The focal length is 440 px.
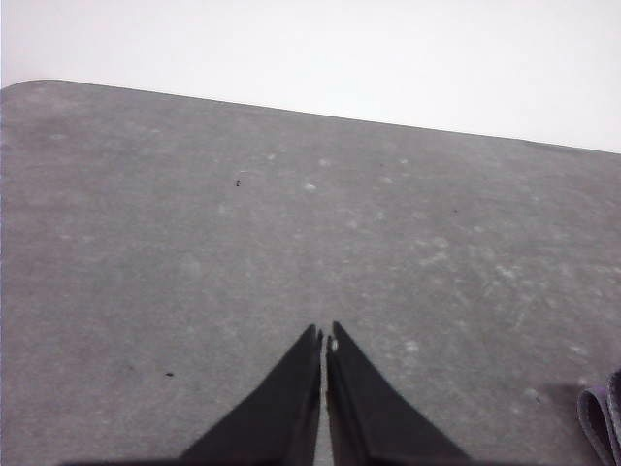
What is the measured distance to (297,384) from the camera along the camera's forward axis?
0.09 meters

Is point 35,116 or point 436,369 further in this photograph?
point 35,116

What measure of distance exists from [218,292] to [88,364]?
0.09 meters

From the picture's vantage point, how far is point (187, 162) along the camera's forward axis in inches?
19.16

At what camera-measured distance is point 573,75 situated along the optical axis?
660 mm

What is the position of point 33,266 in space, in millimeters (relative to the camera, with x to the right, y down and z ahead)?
(-202, 24, 309)

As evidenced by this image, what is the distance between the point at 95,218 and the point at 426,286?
279 millimetres

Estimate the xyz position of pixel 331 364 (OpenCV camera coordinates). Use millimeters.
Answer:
(2, 30, 101)

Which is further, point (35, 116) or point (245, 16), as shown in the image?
point (245, 16)

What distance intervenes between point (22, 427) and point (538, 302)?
35.4 centimetres

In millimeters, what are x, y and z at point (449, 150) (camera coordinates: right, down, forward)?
(187, -120, 651)

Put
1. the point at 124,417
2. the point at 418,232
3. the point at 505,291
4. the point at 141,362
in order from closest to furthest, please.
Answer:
the point at 124,417, the point at 141,362, the point at 505,291, the point at 418,232

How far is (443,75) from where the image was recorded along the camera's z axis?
660 millimetres

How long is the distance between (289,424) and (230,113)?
0.63m

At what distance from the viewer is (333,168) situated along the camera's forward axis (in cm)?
53.3

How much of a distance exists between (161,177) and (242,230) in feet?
0.41

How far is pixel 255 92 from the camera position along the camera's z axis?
26.45 inches

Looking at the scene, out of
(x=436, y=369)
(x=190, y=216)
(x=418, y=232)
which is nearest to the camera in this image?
(x=436, y=369)

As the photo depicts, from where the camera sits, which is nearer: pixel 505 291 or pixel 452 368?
pixel 452 368

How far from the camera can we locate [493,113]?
691mm

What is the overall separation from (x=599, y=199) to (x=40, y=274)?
61.3cm

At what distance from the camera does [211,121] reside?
0.61 metres

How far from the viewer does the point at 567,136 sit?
0.71 metres
